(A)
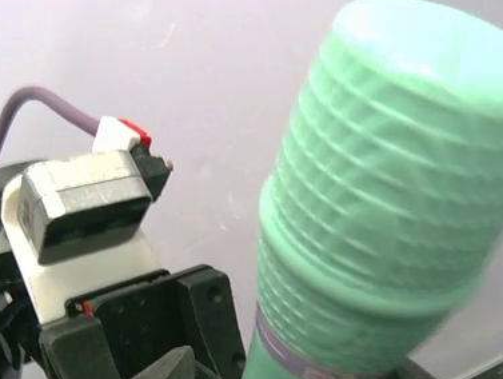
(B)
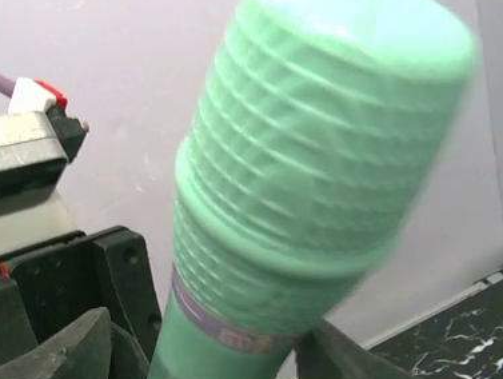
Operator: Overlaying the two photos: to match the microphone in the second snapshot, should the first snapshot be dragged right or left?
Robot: Left
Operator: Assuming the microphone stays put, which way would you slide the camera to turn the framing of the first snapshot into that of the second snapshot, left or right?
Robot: Right
